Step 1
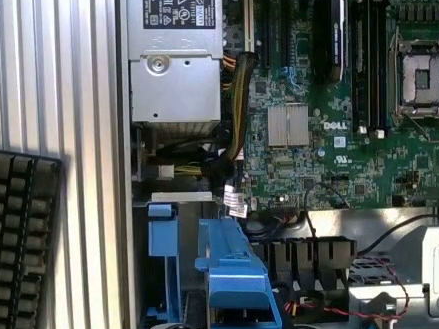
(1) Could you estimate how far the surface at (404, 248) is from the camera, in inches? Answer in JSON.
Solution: {"estimate_in": 15.6}
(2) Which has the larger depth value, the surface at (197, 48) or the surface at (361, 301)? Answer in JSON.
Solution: {"estimate": "surface at (361, 301)"}
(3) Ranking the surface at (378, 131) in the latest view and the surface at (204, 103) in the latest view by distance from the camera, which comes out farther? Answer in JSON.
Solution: {"estimate": "surface at (378, 131) in the latest view"}
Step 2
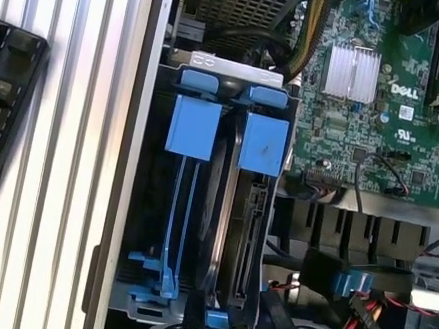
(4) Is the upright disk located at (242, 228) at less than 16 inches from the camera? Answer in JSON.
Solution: {"estimate": true}
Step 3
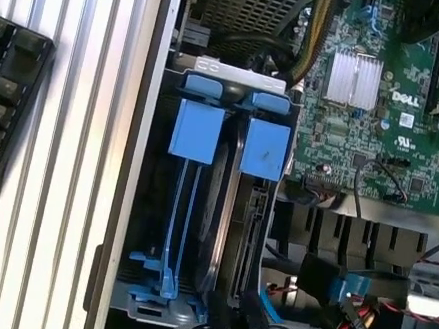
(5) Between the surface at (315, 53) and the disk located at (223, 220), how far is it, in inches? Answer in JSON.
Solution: {"estimate_in": 5.4}
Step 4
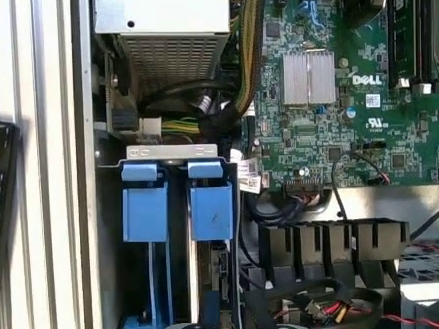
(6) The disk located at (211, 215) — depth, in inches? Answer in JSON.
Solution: {"estimate_in": 7.7}
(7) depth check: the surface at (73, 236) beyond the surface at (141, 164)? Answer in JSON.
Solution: {"estimate": true}
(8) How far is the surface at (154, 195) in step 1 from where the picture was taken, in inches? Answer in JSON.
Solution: {"estimate_in": 11.3}
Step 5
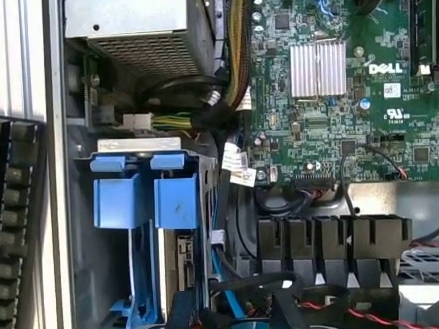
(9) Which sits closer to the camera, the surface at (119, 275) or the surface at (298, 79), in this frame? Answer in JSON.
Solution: {"estimate": "surface at (119, 275)"}
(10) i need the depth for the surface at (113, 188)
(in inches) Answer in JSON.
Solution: {"estimate_in": 8.1}
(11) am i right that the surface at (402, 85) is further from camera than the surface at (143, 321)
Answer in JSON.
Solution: {"estimate": true}
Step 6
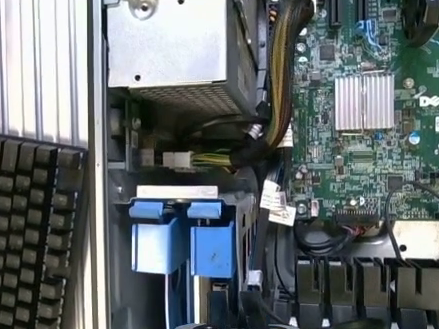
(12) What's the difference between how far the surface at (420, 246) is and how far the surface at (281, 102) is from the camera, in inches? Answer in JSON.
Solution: {"estimate_in": 2.5}
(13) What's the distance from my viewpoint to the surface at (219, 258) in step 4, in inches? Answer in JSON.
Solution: {"estimate_in": 7.9}
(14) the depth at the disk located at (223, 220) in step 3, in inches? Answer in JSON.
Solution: {"estimate_in": 7.5}
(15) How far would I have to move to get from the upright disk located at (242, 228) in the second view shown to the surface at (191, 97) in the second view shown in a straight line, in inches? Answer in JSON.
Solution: {"estimate_in": 2.6}
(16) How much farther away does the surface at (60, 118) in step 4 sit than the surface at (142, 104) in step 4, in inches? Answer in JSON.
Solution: {"estimate_in": 3.2}
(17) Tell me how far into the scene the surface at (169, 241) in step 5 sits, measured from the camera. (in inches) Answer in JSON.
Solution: {"estimate_in": 8.3}
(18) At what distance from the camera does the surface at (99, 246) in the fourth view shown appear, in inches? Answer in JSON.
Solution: {"estimate_in": 7.0}
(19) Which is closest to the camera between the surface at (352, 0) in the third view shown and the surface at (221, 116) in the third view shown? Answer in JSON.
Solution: {"estimate": "surface at (221, 116) in the third view shown"}
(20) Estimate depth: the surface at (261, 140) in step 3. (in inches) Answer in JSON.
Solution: {"estimate_in": 7.4}
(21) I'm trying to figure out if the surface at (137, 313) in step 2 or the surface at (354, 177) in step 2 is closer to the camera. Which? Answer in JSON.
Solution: {"estimate": "surface at (137, 313) in step 2"}
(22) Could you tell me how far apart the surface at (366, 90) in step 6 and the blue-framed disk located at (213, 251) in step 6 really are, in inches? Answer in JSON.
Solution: {"estimate_in": 7.6}
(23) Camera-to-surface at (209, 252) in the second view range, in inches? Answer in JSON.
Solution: {"estimate_in": 7.5}
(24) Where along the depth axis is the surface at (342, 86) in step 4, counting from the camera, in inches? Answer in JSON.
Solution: {"estimate_in": 13.7}
